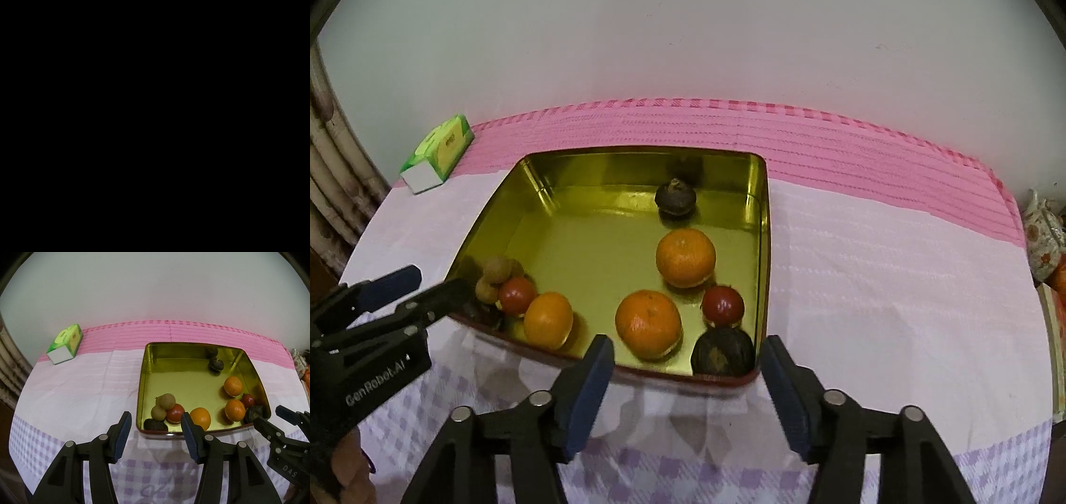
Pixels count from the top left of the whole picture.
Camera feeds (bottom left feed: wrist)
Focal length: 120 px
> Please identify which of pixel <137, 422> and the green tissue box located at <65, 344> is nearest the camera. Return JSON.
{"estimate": "pixel <137, 422>"}
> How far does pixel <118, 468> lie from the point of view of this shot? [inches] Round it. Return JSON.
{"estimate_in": 6}
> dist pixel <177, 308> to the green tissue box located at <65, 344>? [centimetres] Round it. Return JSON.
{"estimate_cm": 38}
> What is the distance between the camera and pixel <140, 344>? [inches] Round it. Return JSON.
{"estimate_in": 12}
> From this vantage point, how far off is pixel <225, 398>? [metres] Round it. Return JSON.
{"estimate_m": 0.21}
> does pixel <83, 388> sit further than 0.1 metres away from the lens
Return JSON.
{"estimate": true}
